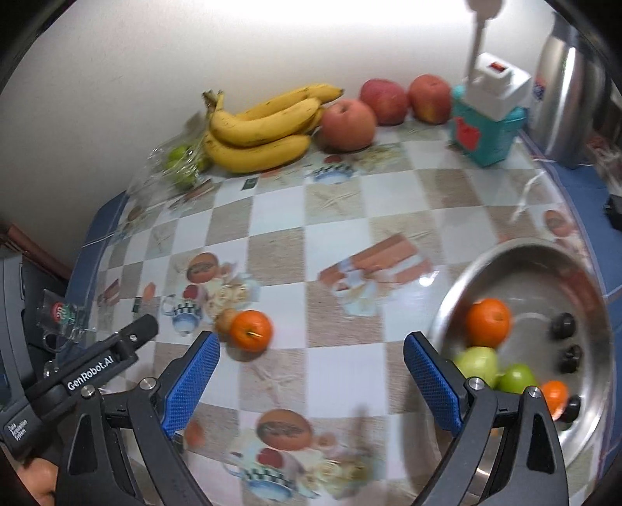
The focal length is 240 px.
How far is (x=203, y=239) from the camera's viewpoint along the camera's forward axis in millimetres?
290

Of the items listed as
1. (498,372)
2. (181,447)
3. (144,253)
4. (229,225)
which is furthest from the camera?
(144,253)

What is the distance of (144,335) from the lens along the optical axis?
0.143 m

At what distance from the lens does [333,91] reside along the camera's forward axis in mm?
272

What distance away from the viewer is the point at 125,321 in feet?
0.917

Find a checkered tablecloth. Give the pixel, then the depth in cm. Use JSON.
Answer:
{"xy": [334, 217], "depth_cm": 24.7}

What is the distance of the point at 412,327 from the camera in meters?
0.182

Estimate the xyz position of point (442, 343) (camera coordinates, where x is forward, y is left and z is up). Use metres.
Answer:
(0.145, -0.095, -0.054)

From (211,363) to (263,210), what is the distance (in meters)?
0.210

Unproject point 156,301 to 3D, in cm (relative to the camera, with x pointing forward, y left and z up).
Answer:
(27.4, 20.8, -4.6)

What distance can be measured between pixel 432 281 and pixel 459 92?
0.738 ft

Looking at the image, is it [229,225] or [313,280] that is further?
[229,225]

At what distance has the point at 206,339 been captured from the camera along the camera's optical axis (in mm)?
99

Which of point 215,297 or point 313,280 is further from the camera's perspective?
point 215,297

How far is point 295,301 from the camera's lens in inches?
8.70

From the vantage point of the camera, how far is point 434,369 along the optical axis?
7.9 cm

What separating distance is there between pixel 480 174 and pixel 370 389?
273mm

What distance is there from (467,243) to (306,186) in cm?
19.3
